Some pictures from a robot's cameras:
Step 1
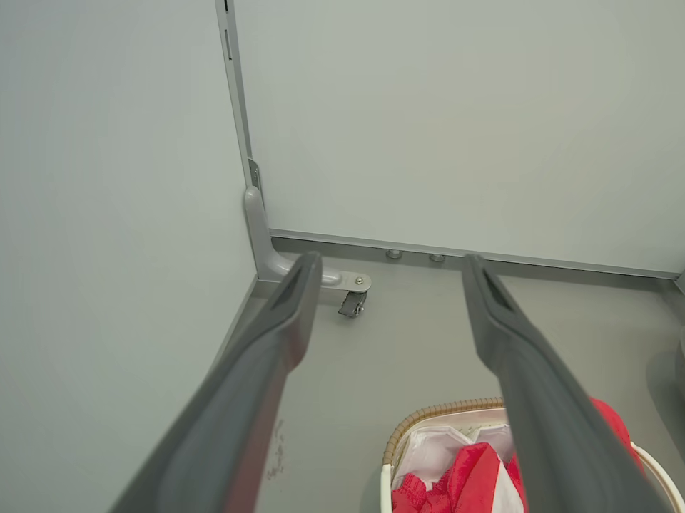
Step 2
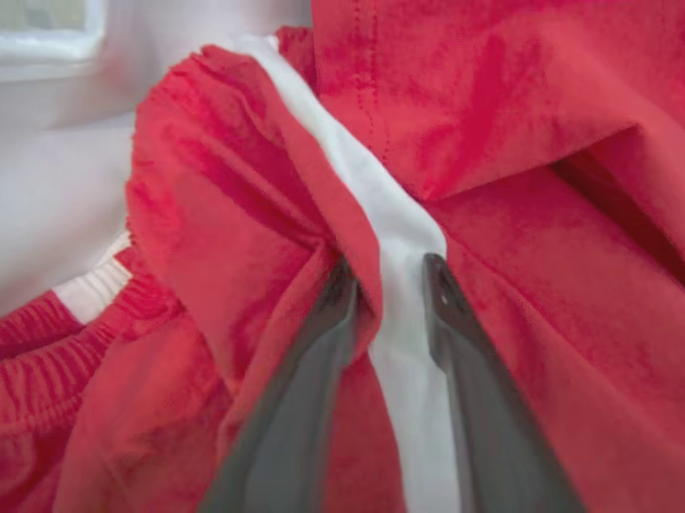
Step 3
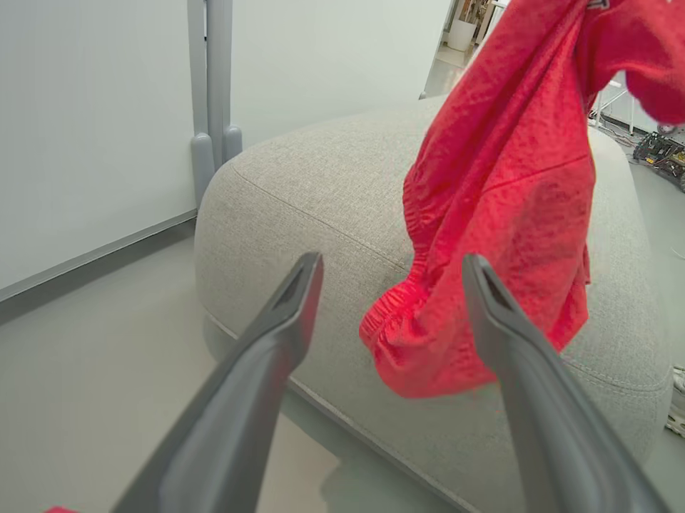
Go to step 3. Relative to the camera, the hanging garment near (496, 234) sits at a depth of 16.8 centimetres.
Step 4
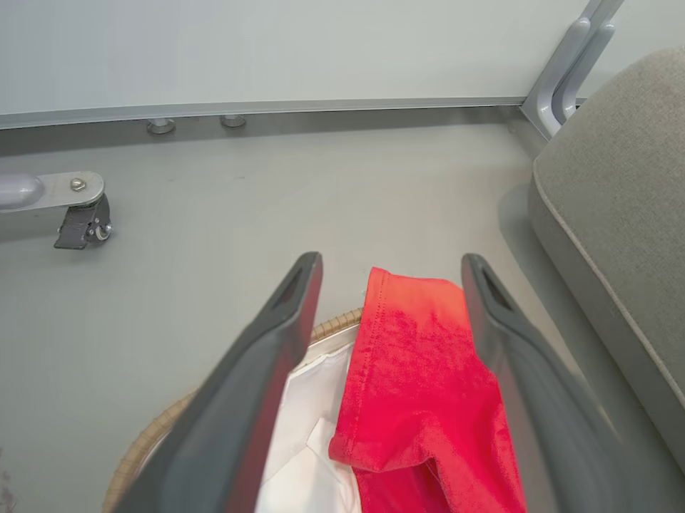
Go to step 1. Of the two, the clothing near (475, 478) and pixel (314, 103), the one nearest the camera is the clothing near (475, 478).
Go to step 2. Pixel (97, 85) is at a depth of 9.5 centimetres.
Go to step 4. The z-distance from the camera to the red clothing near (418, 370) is 28.6 centimetres.
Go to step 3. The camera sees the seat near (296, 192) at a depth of 37.9 centimetres.
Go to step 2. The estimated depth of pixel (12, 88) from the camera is 8.3 centimetres.
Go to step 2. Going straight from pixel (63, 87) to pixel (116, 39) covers 1.8 centimetres.
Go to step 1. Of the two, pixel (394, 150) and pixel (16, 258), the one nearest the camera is pixel (16, 258).
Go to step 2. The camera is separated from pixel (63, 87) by 9.0 centimetres.
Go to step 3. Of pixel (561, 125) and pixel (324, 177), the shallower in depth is pixel (561, 125).
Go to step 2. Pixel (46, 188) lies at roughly 9.9 centimetres from the camera.
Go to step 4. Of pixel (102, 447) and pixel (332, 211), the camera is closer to pixel (102, 447).
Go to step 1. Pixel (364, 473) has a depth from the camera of 48.7 centimetres.
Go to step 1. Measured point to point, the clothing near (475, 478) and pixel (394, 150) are 49.1 centimetres apart.
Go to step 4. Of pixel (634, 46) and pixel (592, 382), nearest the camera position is pixel (592, 382).
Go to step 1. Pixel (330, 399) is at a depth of 56.7 centimetres.
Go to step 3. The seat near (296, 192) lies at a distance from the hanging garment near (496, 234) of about 25.2 centimetres.
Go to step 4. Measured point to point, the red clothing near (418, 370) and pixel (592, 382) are 31.9 centimetres apart.
